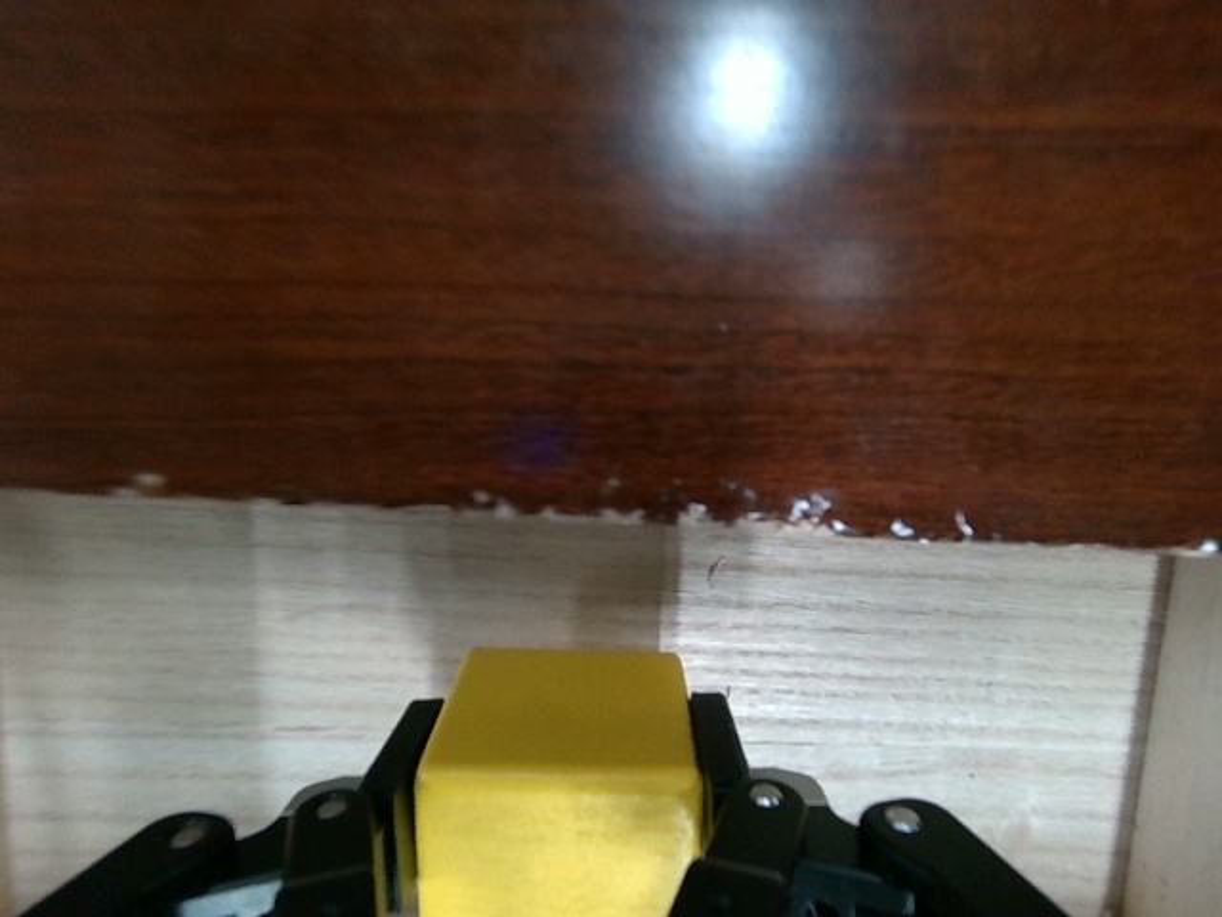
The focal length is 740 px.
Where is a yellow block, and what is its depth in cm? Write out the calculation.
Pixel: (558, 778)
Opposite edges: (417, 783), (701, 783)
Size in the image = 701 − 417 = 284 px
Actual size ≈ 4.7 cm
Depth = focal length × actual size / size in the image = 740 × 4.7 / 284 = 12.2 cm
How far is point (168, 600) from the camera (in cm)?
18.4
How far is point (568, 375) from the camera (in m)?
0.11
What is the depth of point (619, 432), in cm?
10.8
